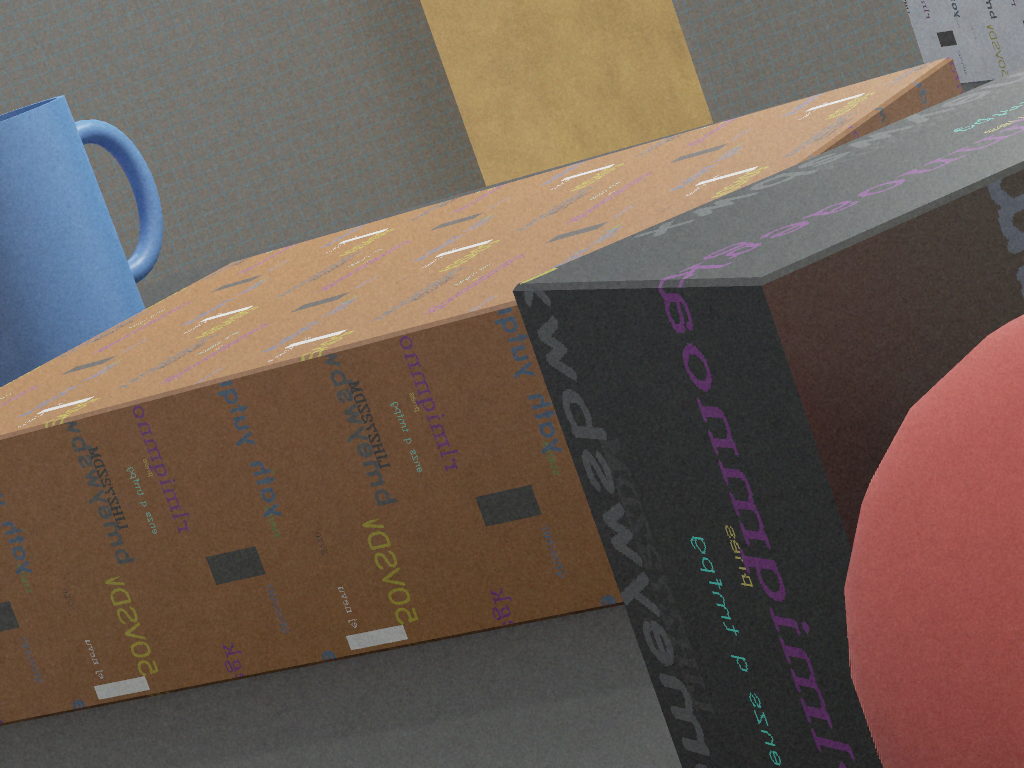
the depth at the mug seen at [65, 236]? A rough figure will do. 113cm
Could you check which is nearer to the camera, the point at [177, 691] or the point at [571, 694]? the point at [571, 694]
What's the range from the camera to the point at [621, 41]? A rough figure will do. 282cm
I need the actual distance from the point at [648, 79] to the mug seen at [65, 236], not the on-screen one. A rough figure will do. 176cm
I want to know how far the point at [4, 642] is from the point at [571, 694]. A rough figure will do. 16cm
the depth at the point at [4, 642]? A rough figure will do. 61cm
